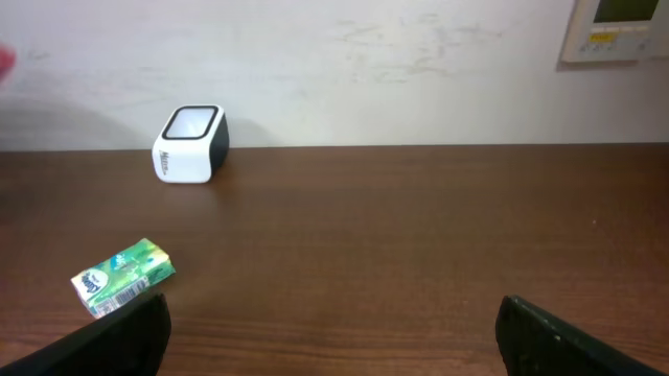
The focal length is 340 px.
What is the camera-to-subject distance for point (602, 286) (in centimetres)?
31.4

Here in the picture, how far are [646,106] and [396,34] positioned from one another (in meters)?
0.447

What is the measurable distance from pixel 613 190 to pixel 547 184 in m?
0.082

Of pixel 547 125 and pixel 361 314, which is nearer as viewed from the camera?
pixel 361 314

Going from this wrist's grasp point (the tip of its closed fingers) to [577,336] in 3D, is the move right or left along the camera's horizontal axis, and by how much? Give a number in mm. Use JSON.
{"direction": "right", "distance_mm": 50}

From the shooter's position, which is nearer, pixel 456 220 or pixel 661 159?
pixel 456 220

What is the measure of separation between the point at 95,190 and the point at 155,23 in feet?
0.929

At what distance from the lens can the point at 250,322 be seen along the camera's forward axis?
0.294 meters

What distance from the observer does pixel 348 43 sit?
21.53 inches

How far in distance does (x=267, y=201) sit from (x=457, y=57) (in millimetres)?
382

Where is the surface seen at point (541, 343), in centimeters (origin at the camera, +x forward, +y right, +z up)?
(7.5, 4.7, -3.5)

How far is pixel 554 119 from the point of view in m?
0.594

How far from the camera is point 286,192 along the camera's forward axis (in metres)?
0.491

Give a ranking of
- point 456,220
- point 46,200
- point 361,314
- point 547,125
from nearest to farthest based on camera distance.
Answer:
point 361,314
point 456,220
point 46,200
point 547,125

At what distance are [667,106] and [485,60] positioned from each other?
327 millimetres

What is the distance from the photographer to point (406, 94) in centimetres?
58.4

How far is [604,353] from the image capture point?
2.45 inches

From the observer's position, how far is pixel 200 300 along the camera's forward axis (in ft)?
1.042

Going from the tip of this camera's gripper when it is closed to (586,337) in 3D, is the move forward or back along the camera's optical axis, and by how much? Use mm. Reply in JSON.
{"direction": "back", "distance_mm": 27}

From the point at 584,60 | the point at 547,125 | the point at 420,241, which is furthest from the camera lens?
the point at 547,125

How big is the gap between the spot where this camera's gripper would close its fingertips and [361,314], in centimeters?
21.9

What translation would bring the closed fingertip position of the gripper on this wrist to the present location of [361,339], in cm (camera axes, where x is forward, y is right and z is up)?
(18.1, 2.4, -9.0)

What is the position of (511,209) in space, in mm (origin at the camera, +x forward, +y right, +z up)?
(432, 231, -29)

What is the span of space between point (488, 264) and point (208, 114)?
1.506 ft

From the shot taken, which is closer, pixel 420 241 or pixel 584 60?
pixel 420 241

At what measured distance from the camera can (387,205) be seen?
450 millimetres

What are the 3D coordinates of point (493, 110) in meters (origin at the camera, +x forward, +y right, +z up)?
(0.590, 0.284, 0.134)
